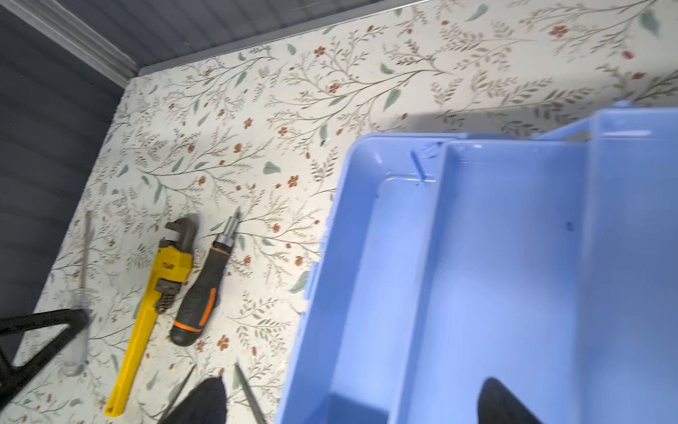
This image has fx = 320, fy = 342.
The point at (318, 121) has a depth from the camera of 17 inches.
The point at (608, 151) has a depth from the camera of 7 inches.
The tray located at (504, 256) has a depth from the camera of 8 inches.
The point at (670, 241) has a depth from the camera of 6 inches.
